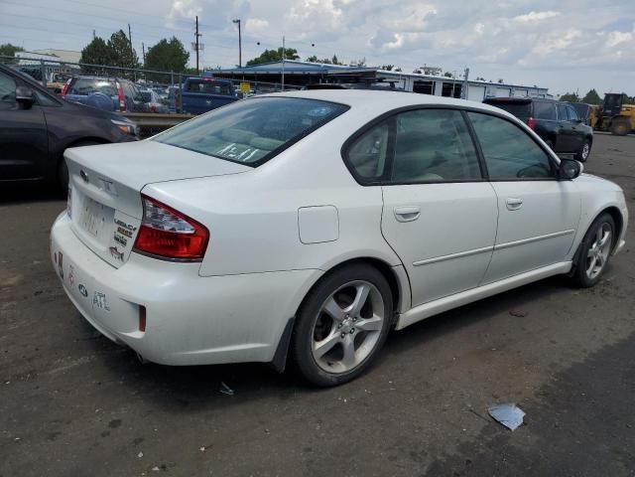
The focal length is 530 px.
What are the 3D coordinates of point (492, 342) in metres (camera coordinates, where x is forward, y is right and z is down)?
(3.61, 1.18, 0.70)

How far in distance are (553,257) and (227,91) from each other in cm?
1643

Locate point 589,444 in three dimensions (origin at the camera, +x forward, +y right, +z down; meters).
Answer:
(2.59, 1.32, 1.00)

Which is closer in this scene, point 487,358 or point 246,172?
point 246,172

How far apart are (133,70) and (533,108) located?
10.4 metres

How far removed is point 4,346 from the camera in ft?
10.4

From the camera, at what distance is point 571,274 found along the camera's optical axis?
461cm

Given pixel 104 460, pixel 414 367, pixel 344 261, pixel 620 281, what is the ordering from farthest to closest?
pixel 620 281, pixel 414 367, pixel 344 261, pixel 104 460

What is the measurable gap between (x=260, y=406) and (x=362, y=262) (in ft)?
2.97

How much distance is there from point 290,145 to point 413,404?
1499 millimetres

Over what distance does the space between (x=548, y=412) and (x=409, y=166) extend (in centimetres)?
154

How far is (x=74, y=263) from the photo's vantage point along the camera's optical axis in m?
2.74

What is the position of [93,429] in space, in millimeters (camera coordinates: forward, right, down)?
(2475, -1035, 884)

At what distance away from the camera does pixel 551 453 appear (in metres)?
2.51

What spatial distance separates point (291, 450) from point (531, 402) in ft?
4.52

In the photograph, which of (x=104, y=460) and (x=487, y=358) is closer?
(x=104, y=460)

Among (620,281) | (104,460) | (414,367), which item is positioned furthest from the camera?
(620,281)

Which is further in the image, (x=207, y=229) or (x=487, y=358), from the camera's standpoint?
(x=487, y=358)

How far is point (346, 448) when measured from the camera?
96.2 inches

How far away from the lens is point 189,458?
2.32 metres

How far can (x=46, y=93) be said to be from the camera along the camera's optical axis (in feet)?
20.8

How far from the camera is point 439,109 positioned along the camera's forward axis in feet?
11.3

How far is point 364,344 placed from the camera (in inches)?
120
